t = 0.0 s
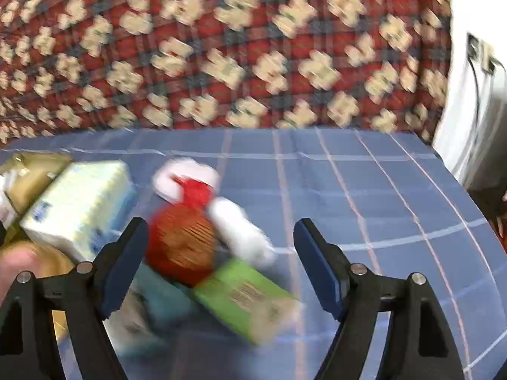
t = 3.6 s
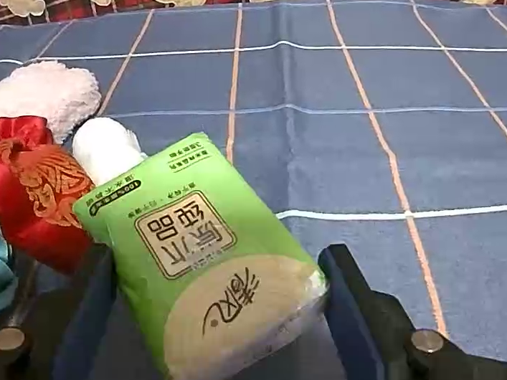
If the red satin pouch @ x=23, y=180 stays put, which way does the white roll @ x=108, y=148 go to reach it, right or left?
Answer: left
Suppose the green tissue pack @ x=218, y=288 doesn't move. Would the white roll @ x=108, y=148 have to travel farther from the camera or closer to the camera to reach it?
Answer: closer
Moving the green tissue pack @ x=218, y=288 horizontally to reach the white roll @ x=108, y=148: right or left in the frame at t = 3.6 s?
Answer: left
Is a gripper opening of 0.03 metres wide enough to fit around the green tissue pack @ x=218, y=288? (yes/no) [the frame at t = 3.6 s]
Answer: no
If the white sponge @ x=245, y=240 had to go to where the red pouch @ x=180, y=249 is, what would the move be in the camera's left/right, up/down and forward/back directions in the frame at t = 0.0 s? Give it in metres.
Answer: left 0.054 metres; down 0.001 metres; back 0.019 metres
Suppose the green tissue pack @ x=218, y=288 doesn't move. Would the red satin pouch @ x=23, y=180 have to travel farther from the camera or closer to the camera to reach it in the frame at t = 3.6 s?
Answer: closer
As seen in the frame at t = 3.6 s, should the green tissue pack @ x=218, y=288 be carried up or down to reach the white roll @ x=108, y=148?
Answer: up
